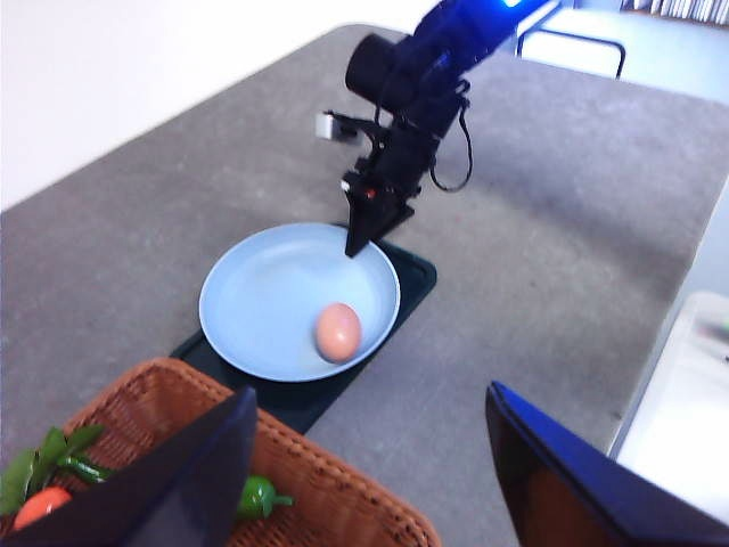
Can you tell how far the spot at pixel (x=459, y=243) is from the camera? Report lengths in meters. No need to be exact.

Roughly 0.62 m.

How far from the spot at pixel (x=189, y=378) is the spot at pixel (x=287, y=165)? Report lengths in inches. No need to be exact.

I'd say 16 in.

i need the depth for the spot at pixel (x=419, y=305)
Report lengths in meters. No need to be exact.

Somewhere near 0.55 m.

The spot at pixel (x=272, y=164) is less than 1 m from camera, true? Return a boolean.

true

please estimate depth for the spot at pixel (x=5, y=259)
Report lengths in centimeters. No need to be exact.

I'd say 64 cm.

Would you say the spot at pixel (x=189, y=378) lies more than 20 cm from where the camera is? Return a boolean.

true

